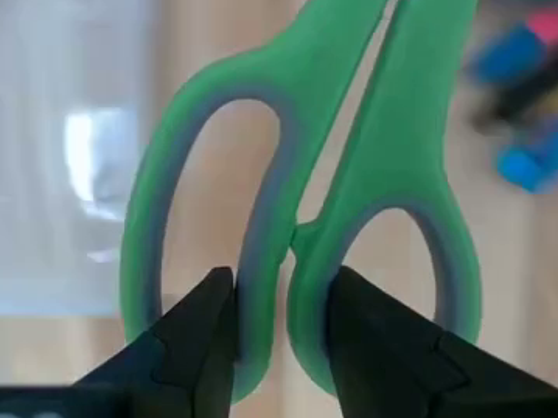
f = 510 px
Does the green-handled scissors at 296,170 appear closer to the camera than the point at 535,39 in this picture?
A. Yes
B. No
A
